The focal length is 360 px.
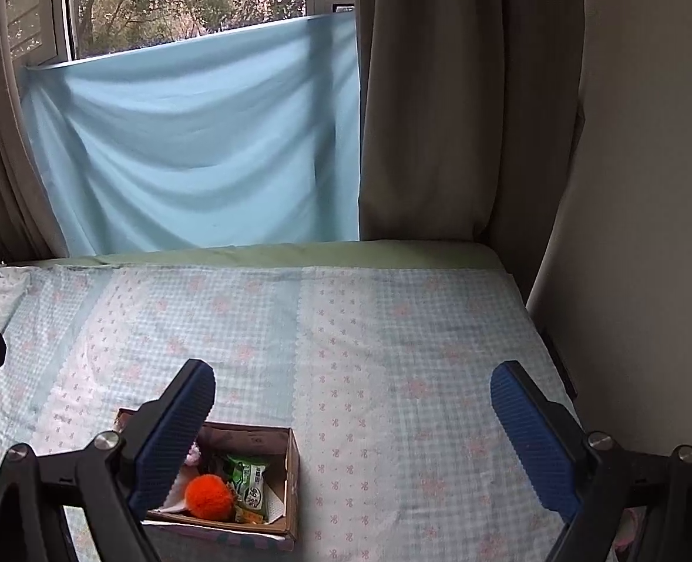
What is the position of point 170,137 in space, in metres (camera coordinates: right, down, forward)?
(-0.567, -0.456, 0.994)

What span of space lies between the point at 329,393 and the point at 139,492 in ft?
2.031

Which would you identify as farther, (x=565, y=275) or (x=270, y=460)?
(x=565, y=275)

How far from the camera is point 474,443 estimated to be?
560 millimetres

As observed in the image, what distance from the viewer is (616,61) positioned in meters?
0.500

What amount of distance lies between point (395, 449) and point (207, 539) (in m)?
0.354

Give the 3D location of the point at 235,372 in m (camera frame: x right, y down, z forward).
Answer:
(-0.224, 0.186, 0.697)

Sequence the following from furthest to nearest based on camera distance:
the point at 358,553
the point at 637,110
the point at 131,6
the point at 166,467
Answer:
the point at 131,6
the point at 637,110
the point at 358,553
the point at 166,467

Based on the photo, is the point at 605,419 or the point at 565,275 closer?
the point at 605,419

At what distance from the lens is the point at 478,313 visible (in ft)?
2.586

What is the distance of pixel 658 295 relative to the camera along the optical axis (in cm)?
50.0

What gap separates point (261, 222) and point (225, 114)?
401mm

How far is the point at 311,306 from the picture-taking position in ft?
2.715

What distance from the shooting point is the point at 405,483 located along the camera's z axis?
51.9cm

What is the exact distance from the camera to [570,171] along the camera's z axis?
78.8 centimetres

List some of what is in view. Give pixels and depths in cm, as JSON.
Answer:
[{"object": "small cardboard box", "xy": [293, 475], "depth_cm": 46.1}, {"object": "green packet", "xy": [249, 481], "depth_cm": 48.1}, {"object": "orange pom-pom", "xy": [210, 496], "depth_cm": 41.8}]

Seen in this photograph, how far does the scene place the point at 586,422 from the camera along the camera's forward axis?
722 millimetres

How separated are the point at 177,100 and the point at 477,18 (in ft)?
2.859
